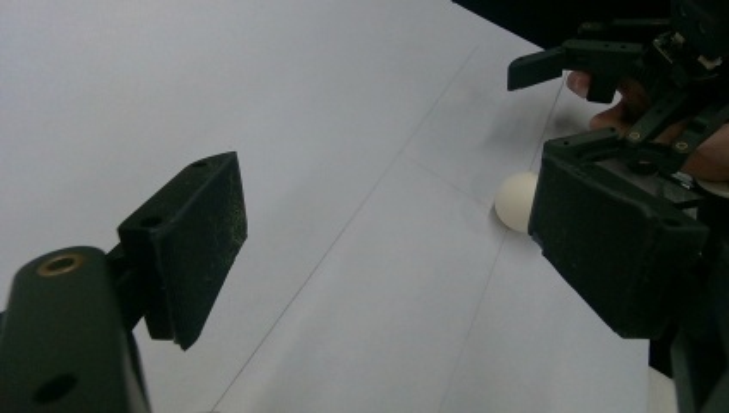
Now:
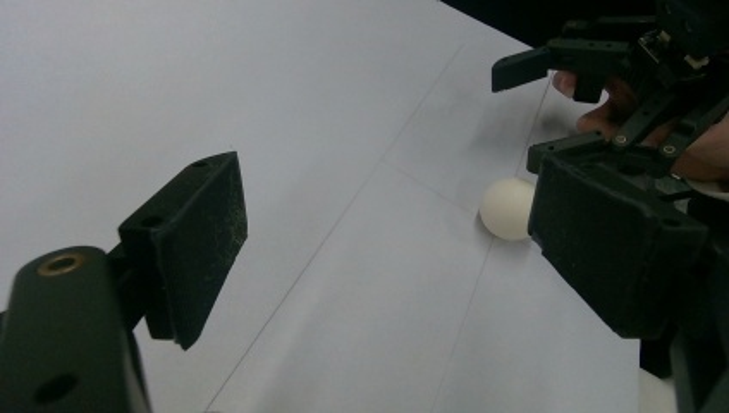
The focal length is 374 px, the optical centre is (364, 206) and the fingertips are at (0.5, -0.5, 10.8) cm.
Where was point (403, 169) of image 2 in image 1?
[419, 163]
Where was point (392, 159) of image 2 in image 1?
[408, 155]
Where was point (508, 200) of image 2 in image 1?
[522, 193]
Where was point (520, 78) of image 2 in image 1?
[534, 77]
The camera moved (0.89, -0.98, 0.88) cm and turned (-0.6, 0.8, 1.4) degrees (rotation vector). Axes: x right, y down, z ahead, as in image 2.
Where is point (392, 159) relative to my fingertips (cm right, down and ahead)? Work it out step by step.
Match in image 1: (408, 155)
Lens distortion: small
Without the rotation = (408, 155) rotated by (0.6, -0.8, -1.4) degrees = (401, 150)
Disparity in x = 401 − 392 = 9 px, too small to triangulate
Estimated depth ≈ 26.8 cm
Right of the camera = (x − centre x) × depth ÷ focal length = (392 − 364) × 26.8 ÷ 374 = 2.0 cm
Down from the camera = (y − centre y) × depth ÷ focal length = (159 − 206) × 26.8 ÷ 374 = -3.4 cm
Offset = (right, down, depth) − fingertips = (2.0, -3.4, 26.8) − (0.5, -0.5, 10.8) = (1.5, -2.9, 16.0) cm
Would the fingertips close on that exact spot? no
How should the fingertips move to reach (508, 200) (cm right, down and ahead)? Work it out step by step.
Match in image 1: (522, 193)
Lens distortion: small
Without the rotation = (522, 193) rotated by (0.6, -0.8, -1.4) degrees = (516, 185)
Disparity in y = 185 − 200 = -15 px
Pixels from centre = 185 − 206 = -21 px
Depth = (focal length × move down − pixels from centre × move ahead) ÷ disparity = (374 × (-0.98) − (-21) × 0.88) ÷ (-15) = (-366.52 − (-18.48)) ÷ (-15) = -348.04 ÷ (-15) = 23.2 cm
Right of the camera = (x − centre x) × depth ÷ focal length = (508 − 364) × 23.2 ÷ 374 = 8.9 cm
Down from the camera = (y − centre y) × depth ÷ focal length = (200 − 206) × 23.2 ÷ 374 = -0.4 cm
Offset = (right, down, depth) − fingertips = (8.9, -0.4, 23.2) − (0.5, -0.5, 10.8) = (8.4, 0.1, 12.4) cm
Would the fingertips close on that exact spot? no
